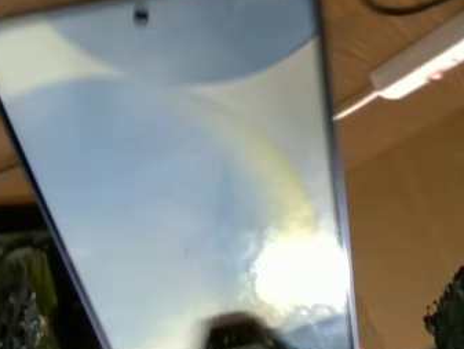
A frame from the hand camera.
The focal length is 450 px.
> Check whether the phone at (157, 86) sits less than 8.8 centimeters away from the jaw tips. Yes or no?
Yes.
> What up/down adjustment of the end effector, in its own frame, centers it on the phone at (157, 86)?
Up: 4.1 centimeters.
